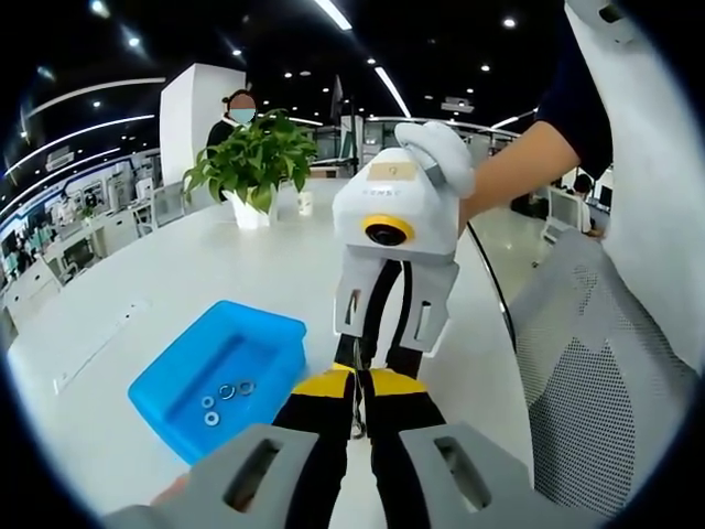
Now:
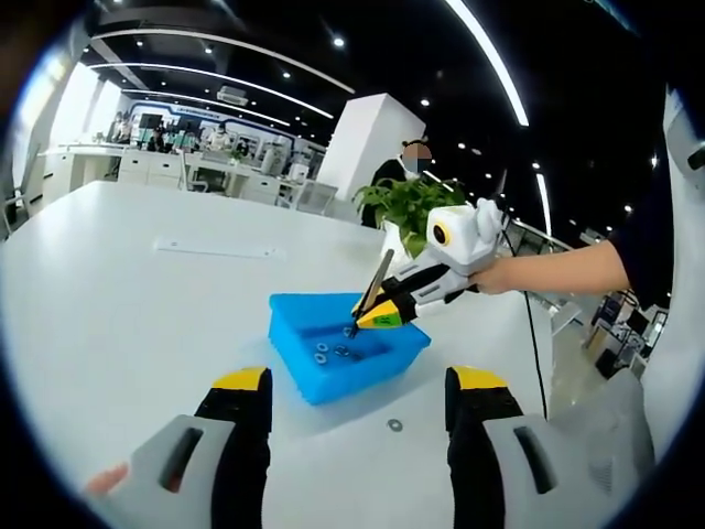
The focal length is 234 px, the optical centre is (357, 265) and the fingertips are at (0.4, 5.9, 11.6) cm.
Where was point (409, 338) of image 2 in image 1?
[286, 333]
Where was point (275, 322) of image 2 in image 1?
[149, 412]
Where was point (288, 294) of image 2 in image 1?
[149, 367]
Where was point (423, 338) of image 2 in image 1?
[297, 326]
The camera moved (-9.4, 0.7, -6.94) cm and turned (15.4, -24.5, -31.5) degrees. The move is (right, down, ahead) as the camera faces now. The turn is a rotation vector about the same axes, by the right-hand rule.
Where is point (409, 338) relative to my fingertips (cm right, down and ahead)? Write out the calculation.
In image 1: (286, 333)
Lens distortion: too large to triangulate
Estimated depth ≈ 29.5 cm
Right of the camera ≈ 6.9 cm
Down from the camera ≈ 9.7 cm
Offset = (right, down, depth) - fingertips = (6.9, 9.7, 29.5) - (0.4, 5.9, 11.6) = (6.5, 3.8, 17.9) cm
Between the fingers? no
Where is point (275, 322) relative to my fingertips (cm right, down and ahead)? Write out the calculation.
In image 1: (149, 412)
Lens distortion: too large to triangulate
Estimated depth ≈ 22.5 cm
Right of the camera ≈ -8.4 cm
Down from the camera ≈ 5.8 cm
Offset = (right, down, depth) - fingertips = (-8.4, 5.8, 22.5) - (0.4, 5.9, 11.6) = (-8.8, -0.1, 10.9) cm
Between the fingers? no
